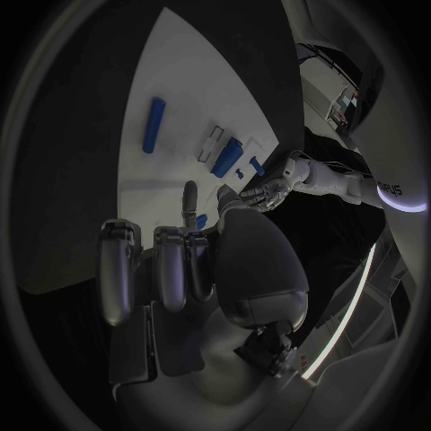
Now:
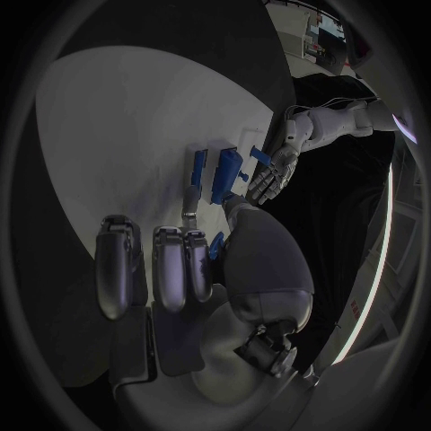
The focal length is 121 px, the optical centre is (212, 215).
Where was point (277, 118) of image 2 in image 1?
[282, 151]
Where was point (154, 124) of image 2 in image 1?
[202, 92]
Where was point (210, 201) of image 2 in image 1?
[211, 170]
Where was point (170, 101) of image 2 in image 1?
[215, 86]
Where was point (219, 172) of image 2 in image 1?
[225, 151]
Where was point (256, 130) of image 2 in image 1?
[260, 146]
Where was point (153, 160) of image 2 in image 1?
[192, 112]
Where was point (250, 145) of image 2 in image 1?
[252, 153]
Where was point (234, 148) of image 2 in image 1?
[240, 143]
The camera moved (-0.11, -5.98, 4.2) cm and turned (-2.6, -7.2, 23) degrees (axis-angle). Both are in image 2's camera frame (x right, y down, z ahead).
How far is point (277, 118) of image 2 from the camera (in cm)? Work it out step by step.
In image 1: (282, 151)
Lens distortion: too large to triangulate
Estimated depth ≈ 31.4 cm
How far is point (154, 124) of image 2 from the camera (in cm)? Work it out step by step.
In image 1: (202, 92)
Lens distortion: too large to triangulate
Estimated depth ≈ 7.7 cm
